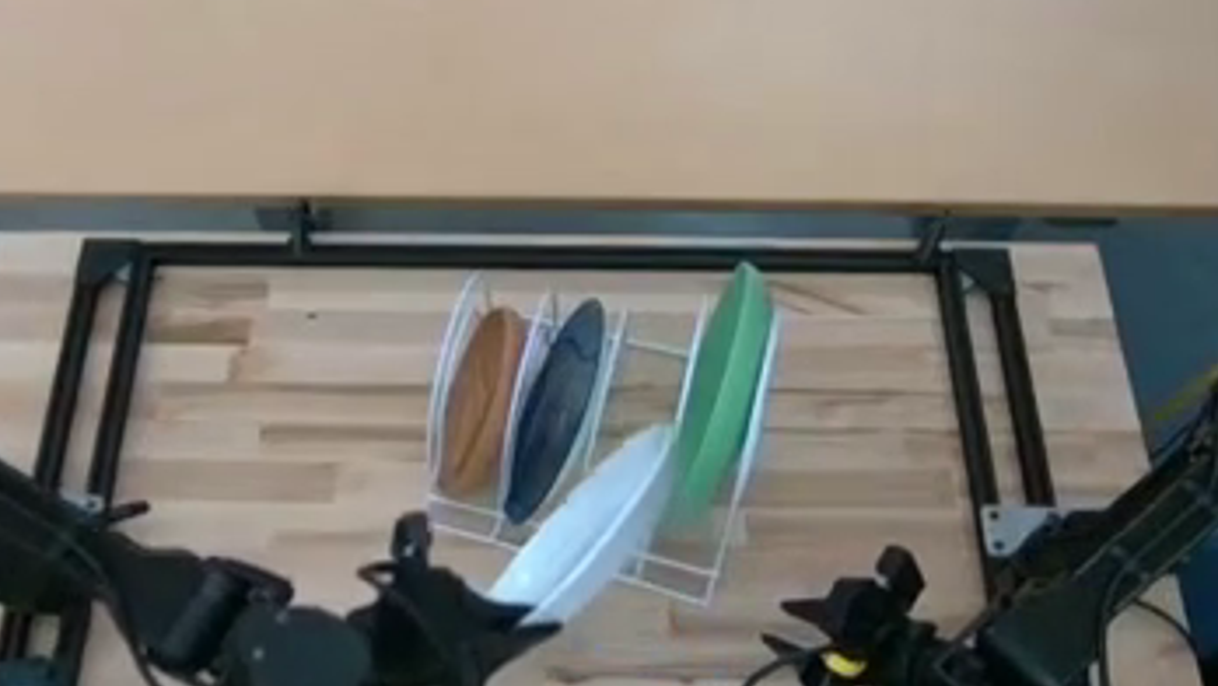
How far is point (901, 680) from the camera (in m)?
0.84
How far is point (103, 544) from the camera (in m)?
0.68
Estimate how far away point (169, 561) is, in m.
0.69
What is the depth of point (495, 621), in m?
0.75
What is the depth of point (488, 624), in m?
0.75
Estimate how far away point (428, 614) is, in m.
0.67
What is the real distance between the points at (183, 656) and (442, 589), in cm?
16.2
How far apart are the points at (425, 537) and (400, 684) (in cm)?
9.9
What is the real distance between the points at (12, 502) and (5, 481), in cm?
1.3
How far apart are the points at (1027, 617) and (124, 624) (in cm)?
58.6
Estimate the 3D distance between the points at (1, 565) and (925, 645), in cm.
72.5
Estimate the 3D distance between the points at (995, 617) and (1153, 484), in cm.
17.5
